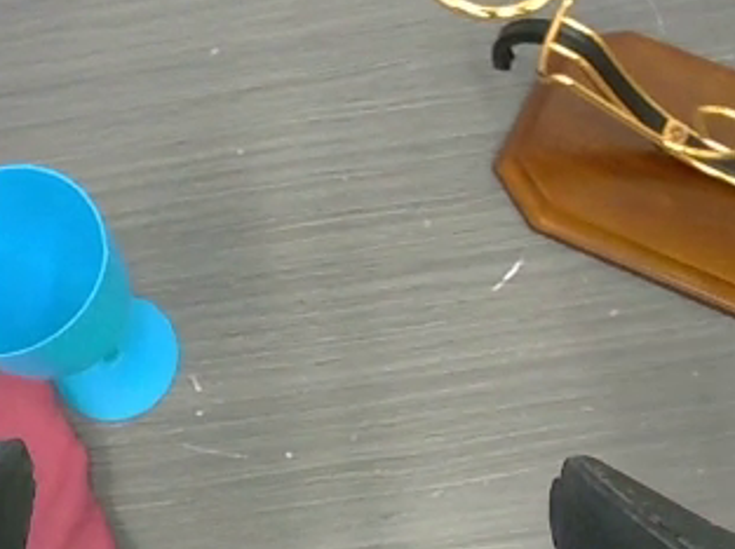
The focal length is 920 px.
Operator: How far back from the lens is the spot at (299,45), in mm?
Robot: 587 millimeters.
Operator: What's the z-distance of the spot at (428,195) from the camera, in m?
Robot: 0.549 meters.
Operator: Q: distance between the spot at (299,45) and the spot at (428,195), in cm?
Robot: 13.0 centimeters.
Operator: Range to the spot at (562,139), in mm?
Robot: 548 millimeters.
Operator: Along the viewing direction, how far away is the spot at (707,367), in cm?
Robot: 51.0 centimeters.
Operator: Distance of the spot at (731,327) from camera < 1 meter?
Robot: Yes.
